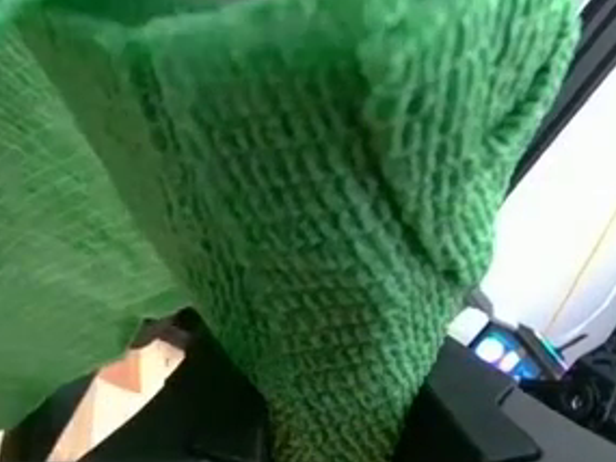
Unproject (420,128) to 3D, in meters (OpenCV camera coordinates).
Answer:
(0.010, -0.009, 0.062)

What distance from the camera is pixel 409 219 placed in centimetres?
6.9

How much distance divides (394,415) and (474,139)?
3.3 cm

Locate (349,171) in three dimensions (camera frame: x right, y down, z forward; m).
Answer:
(0.004, -0.005, 0.064)

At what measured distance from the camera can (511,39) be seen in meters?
0.064

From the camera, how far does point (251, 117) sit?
0.197 feet

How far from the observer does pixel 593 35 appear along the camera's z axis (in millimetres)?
507

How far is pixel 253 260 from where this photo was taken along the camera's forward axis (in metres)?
0.070

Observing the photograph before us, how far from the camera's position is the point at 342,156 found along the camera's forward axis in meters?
0.063

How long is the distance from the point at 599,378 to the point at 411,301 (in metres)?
0.628

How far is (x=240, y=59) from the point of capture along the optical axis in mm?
57

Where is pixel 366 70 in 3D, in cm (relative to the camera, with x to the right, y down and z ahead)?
(0.5, -1.3, 5.7)

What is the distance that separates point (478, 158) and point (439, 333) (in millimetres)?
21

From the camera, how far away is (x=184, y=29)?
5.8cm

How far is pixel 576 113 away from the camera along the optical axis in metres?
0.522

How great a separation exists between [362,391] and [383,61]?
0.124 feet
